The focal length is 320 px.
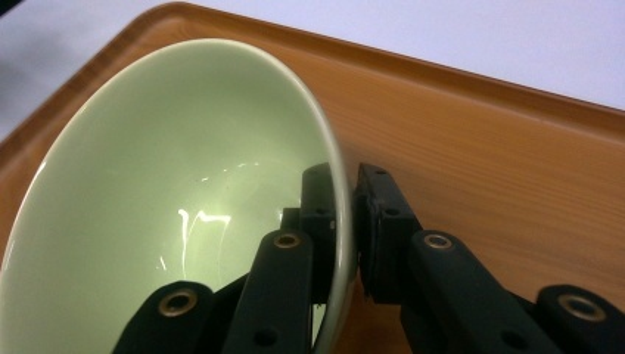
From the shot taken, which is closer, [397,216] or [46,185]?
[397,216]

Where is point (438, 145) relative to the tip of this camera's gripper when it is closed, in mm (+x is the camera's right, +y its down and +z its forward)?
(56, -23, 52)

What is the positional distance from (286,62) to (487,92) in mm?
123

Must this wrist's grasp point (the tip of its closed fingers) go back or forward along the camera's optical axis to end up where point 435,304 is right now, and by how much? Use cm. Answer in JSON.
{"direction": "back", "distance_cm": 5.6}

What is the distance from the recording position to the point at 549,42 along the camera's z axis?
0.184 m

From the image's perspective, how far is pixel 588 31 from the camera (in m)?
0.182

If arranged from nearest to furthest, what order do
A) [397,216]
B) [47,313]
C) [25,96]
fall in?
1. [397,216]
2. [47,313]
3. [25,96]

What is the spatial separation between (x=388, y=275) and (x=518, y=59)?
17.2cm

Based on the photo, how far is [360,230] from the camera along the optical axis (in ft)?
0.275

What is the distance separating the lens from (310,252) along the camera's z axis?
0.067 meters

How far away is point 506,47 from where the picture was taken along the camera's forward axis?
0.188 metres

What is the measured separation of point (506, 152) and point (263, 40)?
172 mm

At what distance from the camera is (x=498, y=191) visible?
0.148 meters

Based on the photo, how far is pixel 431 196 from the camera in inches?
6.01

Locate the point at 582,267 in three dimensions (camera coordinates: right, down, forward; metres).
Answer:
(0.108, 0.036, 0.127)

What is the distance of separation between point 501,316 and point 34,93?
34.1 cm

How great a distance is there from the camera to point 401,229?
0.241ft

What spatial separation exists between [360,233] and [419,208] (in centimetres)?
7.7

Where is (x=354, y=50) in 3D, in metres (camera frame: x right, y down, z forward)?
(0.026, -0.078, 0.199)

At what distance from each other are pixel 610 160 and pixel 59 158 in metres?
0.236

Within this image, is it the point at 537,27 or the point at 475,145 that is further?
the point at 537,27

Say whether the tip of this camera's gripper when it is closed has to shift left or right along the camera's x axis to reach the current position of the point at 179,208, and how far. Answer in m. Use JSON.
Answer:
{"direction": "left", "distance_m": 0.077}

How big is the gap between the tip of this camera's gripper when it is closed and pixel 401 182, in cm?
5.9

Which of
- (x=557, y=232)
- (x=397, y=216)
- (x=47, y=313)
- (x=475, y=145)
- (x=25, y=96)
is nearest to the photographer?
(x=397, y=216)

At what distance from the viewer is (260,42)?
231 millimetres

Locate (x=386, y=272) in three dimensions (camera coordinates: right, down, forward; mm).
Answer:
(17, 22, 74)

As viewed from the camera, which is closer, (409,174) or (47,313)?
(47,313)
